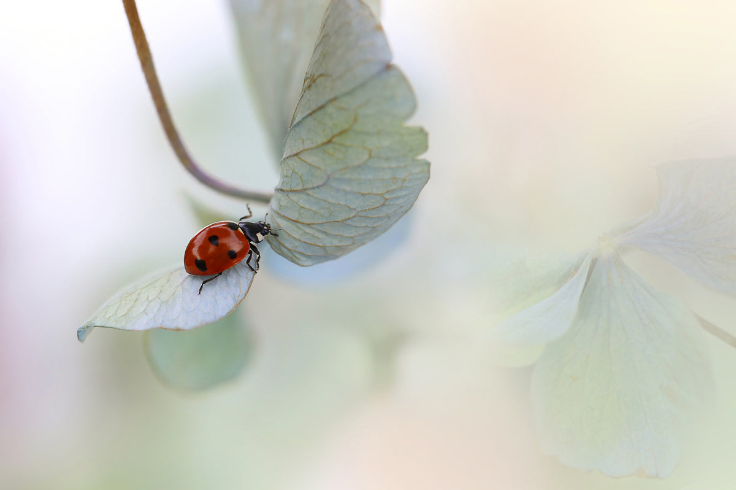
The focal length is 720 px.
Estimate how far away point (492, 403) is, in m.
0.083
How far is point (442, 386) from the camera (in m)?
0.083
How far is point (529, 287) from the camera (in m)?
0.066
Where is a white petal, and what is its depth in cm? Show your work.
Location: (622, 379)
Endpoints: (606, 474), (640, 277)
Apparent span = √((640 − 606)² + (474 − 277)²) = 200 px
True span ≈ 1.7 cm
Depth = focal length × true span / apparent span = 720 × 1.7 / 200 = 6.1 cm
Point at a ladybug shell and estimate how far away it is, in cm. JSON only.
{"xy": [216, 249], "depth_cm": 5.9}
